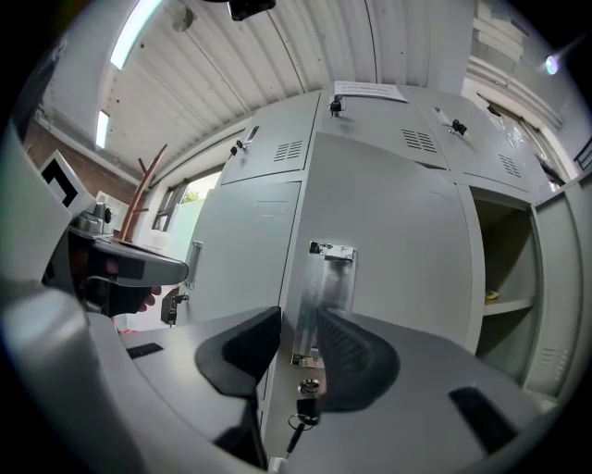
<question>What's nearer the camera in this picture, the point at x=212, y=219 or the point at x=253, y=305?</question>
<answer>point at x=253, y=305</answer>
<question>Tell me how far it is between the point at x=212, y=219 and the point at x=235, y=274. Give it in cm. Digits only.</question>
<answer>15.3</answer>
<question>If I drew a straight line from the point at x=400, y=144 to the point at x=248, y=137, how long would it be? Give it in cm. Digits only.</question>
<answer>46.2</answer>
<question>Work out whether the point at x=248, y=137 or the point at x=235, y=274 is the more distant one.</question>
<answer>point at x=248, y=137</answer>
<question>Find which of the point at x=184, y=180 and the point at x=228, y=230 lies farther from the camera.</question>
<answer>point at x=184, y=180</answer>
